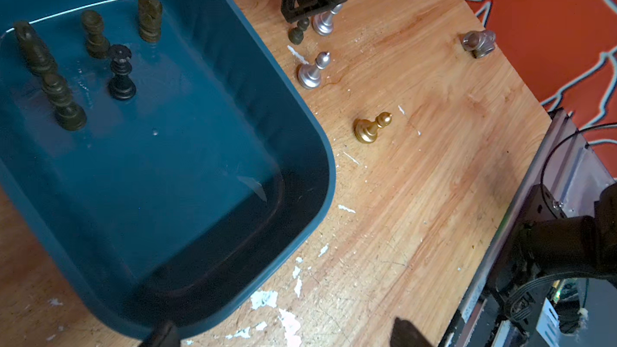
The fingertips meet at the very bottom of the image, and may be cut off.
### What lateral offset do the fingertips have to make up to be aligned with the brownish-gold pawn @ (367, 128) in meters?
0.088 meters right

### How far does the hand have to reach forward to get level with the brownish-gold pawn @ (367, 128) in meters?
roughly 0.218 meters

